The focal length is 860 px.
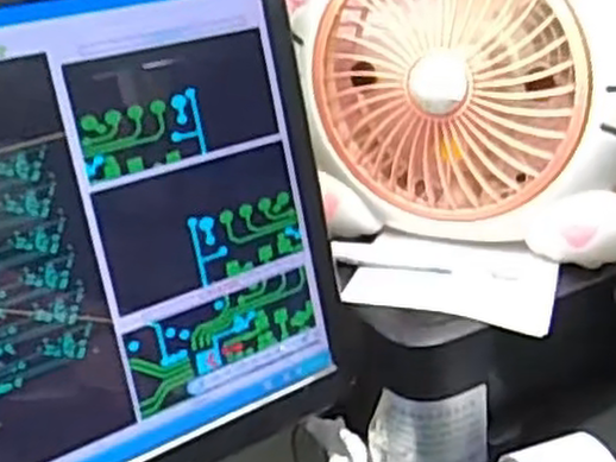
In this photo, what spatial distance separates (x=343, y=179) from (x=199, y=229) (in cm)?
15.1

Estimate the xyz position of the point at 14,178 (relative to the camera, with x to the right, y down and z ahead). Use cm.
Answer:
(-14.8, -2.7, 45.4)

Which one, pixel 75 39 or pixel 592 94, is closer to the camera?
pixel 75 39

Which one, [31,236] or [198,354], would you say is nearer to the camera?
[31,236]

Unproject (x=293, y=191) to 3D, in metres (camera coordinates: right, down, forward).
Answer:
(-0.009, -0.025, 0.539)

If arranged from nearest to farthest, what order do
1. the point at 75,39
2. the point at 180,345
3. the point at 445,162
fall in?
the point at 75,39
the point at 180,345
the point at 445,162

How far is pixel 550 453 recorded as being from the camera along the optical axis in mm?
535

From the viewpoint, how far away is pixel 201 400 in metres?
0.527

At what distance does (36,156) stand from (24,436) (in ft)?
1.128

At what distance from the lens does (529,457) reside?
0.535m

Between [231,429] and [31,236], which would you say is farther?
[231,429]

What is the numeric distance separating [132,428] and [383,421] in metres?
0.160

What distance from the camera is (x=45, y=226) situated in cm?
46.6

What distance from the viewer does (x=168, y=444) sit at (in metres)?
0.519

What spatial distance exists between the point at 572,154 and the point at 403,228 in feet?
0.484

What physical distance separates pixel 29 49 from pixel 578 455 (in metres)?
0.395

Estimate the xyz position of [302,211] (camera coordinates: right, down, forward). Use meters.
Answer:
(-0.003, -0.012, 0.545)

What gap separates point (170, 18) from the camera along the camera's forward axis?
48.1 cm

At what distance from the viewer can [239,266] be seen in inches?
20.73

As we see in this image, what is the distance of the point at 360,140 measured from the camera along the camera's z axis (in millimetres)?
622

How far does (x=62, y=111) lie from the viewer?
0.459 metres

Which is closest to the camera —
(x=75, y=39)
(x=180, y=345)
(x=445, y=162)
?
(x=75, y=39)

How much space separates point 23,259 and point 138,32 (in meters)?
0.134
